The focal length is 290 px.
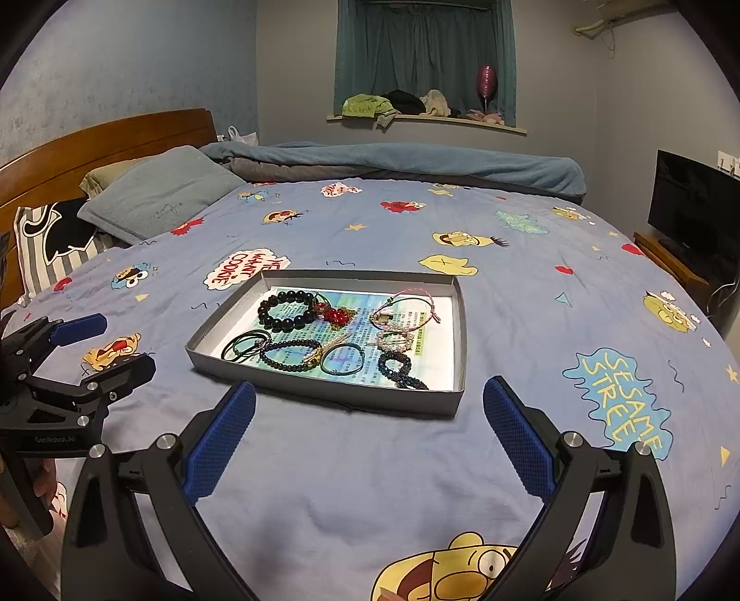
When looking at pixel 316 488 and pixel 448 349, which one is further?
pixel 448 349

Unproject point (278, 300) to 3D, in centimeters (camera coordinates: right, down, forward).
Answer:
(-12.7, -0.3, 39.6)

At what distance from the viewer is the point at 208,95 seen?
1355 mm

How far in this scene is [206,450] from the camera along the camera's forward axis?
66mm

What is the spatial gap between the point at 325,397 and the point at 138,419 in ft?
0.707

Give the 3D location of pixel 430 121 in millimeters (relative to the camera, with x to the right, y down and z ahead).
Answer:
(505, -1429, 1877)

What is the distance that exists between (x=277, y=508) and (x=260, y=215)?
30.62 inches

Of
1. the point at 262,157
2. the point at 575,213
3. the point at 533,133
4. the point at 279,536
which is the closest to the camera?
the point at 279,536

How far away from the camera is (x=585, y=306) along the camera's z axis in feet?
1.111

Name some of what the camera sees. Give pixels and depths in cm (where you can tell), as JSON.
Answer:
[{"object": "shallow grey tray", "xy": [323, 393], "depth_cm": 24.2}, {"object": "pink cord bracelet", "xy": [406, 305]}, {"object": "big black bead bracelet", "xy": [286, 311]}, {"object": "dark bead strand", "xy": [290, 355]}]

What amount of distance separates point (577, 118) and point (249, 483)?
2.784 meters

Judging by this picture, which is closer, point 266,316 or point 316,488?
point 316,488

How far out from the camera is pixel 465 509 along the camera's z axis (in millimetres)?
152

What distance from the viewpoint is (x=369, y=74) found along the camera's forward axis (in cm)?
202.8

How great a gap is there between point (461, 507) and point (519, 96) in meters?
2.524

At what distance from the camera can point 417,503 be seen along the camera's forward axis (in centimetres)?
16.1

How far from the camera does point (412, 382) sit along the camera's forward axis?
10.23 inches

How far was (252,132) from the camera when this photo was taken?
197.7 cm
